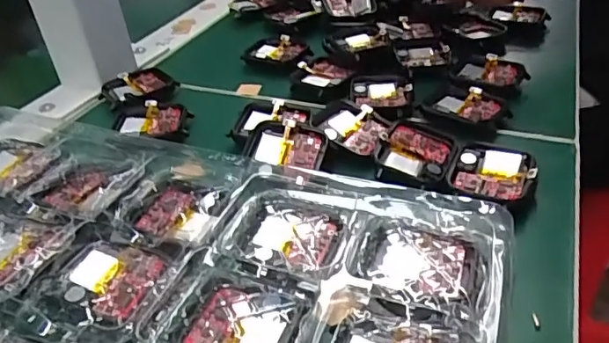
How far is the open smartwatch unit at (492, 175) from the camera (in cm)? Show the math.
Endpoints: (454, 164), (535, 182)
True size ≈ 4.0 cm
Apparent size = √((535 − 454)² + (182 − 164)²) = 83 px
Focal length ≈ 520 px
Depth = focal length × true size / apparent size = 520 × 4.0 / 83 = 25.1 cm
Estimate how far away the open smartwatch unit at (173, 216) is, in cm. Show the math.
Endpoints: (135, 216), (215, 216)
True size ≈ 3.6 cm
Apparent size = 215 − 135 = 80 px
Depth = focal length × true size / apparent size = 520 × 3.6 / 80 = 23.4 cm
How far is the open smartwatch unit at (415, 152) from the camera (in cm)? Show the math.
Endpoints: (374, 152), (457, 152)
True size ≈ 4.2 cm
Apparent size = 457 − 374 = 83 px
Depth = focal length × true size / apparent size = 520 × 4.2 / 83 = 26.3 cm
